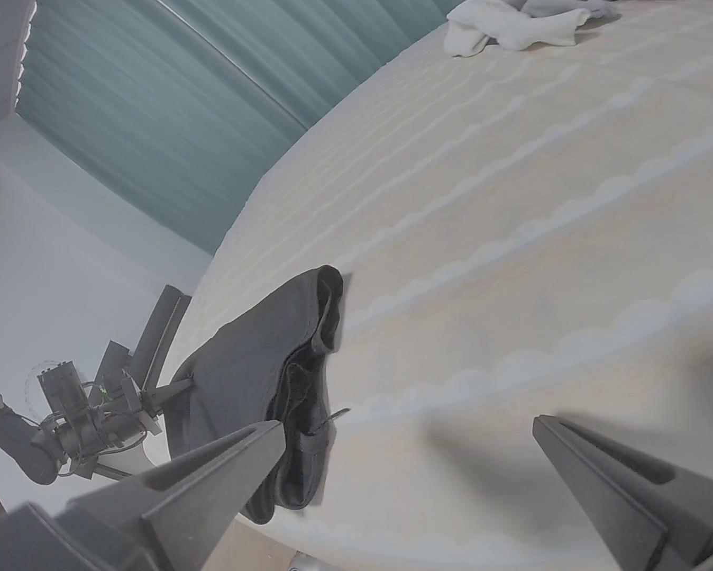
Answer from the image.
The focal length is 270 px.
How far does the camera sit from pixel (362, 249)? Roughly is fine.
Roughly 26 centimetres from the viewpoint.
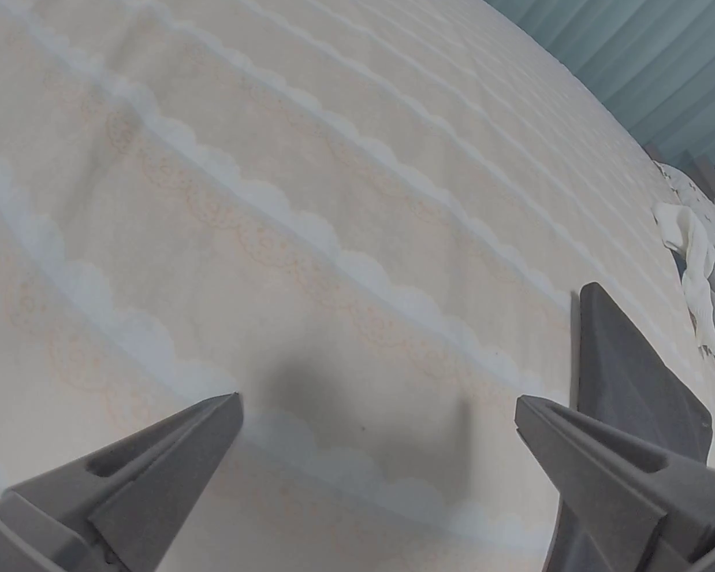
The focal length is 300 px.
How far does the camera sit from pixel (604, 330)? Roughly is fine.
Roughly 18 centimetres from the viewpoint.
